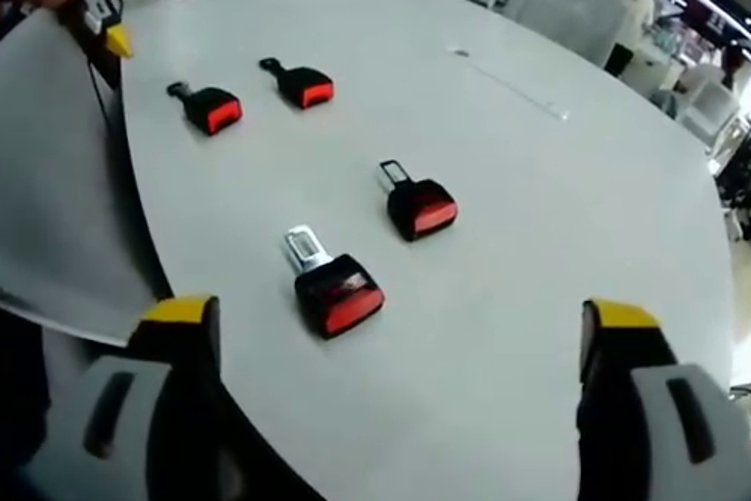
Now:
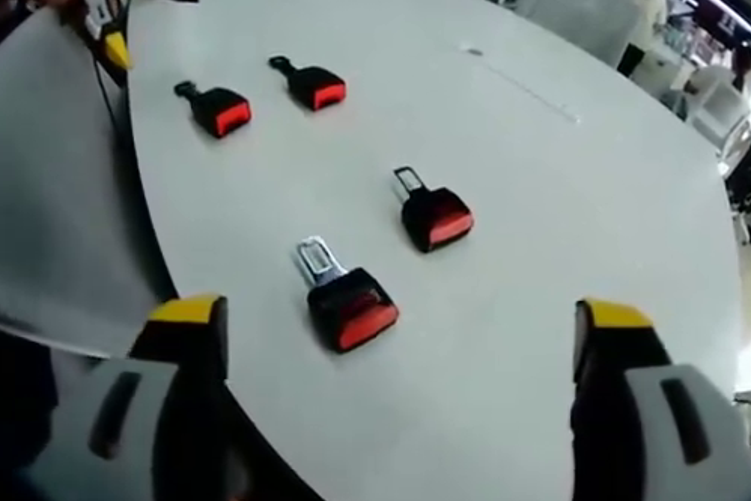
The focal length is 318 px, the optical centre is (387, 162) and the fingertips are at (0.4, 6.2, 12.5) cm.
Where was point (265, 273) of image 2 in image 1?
[254, 263]
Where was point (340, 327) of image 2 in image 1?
[327, 311]
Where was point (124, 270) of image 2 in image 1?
[117, 261]
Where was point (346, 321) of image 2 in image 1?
[332, 306]
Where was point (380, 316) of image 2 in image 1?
[365, 300]
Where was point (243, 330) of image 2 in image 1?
[234, 323]
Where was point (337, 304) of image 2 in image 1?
[324, 290]
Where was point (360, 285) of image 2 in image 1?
[346, 270]
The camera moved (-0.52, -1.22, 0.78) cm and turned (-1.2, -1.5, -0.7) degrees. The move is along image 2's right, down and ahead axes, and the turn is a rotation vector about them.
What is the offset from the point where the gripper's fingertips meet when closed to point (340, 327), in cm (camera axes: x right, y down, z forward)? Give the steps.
Same point in image 1: (327, 311)
Lens distortion: too large to triangulate
Estimated depth: about 17.7 cm
Right of the camera: about -2.9 cm
Down from the camera: about 10.2 cm
From the fingertips = (right, down, depth) - fingertips = (-2.9, 10.2, 17.7) - (0.4, 6.2, 12.5) = (-3.3, 4.0, 5.2) cm
Between the fingers? no
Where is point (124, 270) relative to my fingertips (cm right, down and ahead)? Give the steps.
Same point in image 1: (117, 261)
Lens distortion: too large to triangulate
Estimated depth: about 18.4 cm
Right of the camera: about -21.8 cm
Down from the camera: about 8.9 cm
From the fingertips = (right, down, depth) - fingertips = (-21.8, 8.9, 18.4) - (0.4, 6.2, 12.5) = (-22.2, 2.7, 5.9) cm
Between the fingers? no
